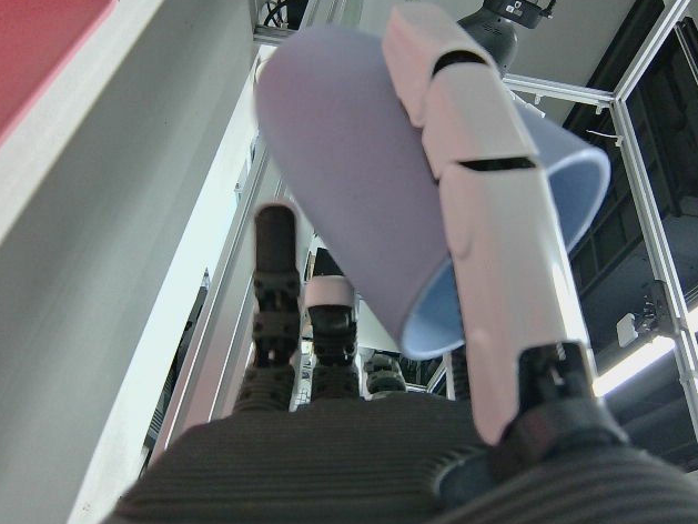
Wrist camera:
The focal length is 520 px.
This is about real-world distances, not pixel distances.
measured distance the spot at (456, 57) to the spot at (386, 262) = 8.5 cm
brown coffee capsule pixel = not visible
estimated depth of the spot at (516, 360) = 10.0 cm
